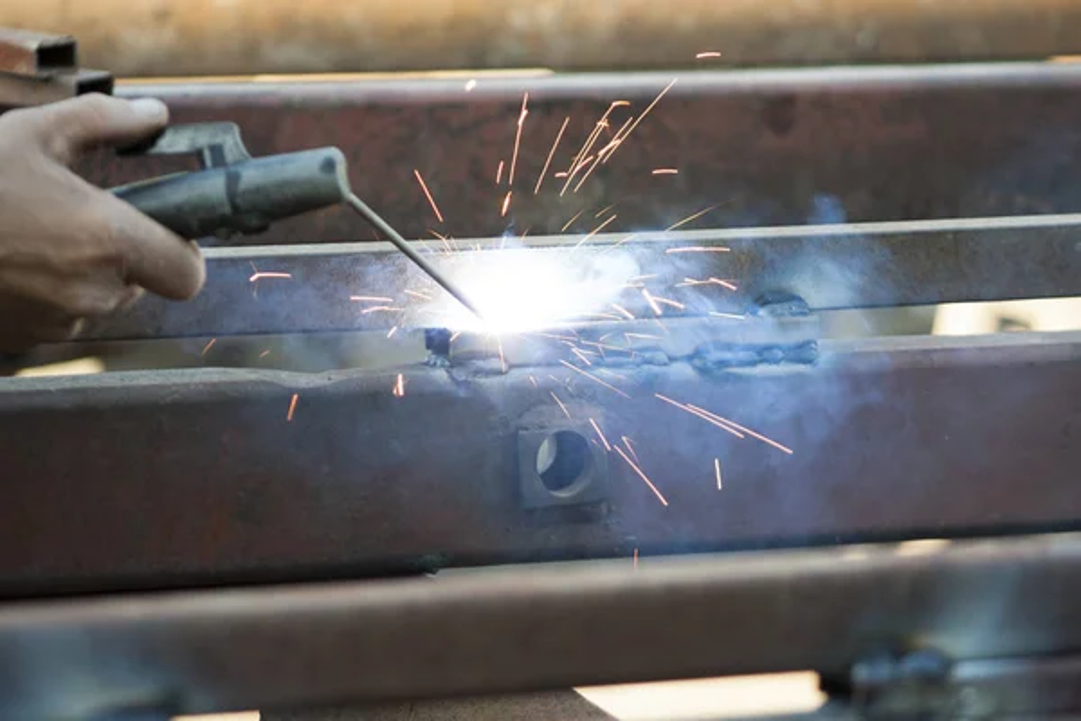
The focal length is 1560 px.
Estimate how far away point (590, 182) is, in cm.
100.8
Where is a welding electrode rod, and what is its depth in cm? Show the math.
Pixel: (408, 251)
Endpoints: (346, 195), (480, 316)
Size in the image = √((480 − 346)² + (316 − 195)²) = 181 px
True size ≈ 8.7 cm
Distance from the camera = focal length × true size ÷ size in the image = 1560 × 8.7 ÷ 181 = 75.0 cm
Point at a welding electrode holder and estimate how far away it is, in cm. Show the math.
Pixel: (233, 182)
Endpoints: (112, 188), (348, 182)
Size in the image = √((348 − 112)² + (188 − 182)²) = 236 px
True size ≈ 11.4 cm
Distance from the camera = focal length × true size ÷ size in the image = 1560 × 11.4 ÷ 236 = 75.4 cm
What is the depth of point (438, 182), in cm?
99.5
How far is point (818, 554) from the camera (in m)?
0.893
